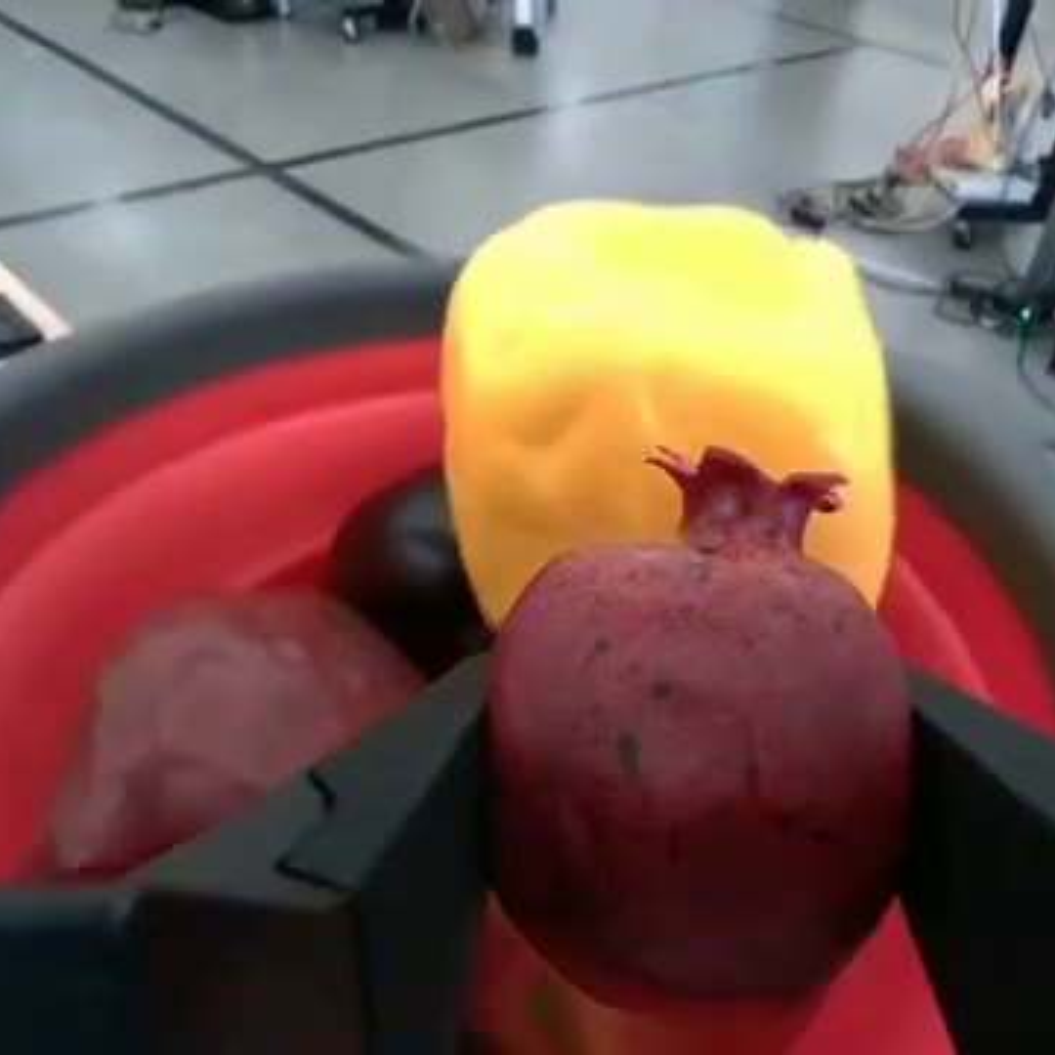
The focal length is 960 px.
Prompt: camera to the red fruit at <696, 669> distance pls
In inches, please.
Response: Estimated at 3.4 inches.

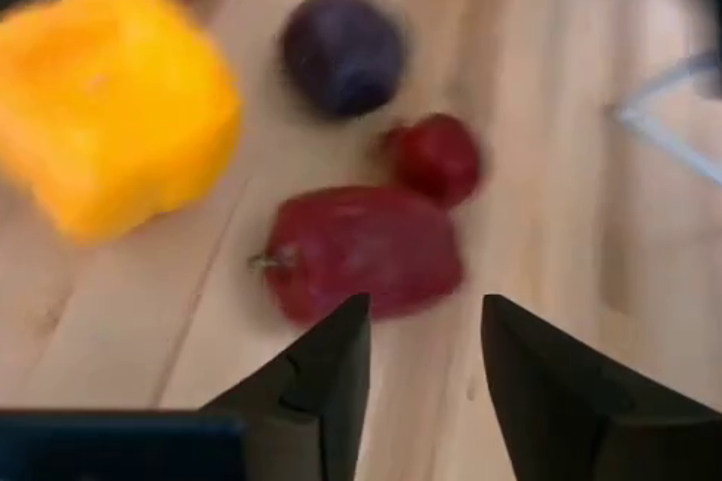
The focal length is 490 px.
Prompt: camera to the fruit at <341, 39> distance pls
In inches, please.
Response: Estimated at 8.2 inches.

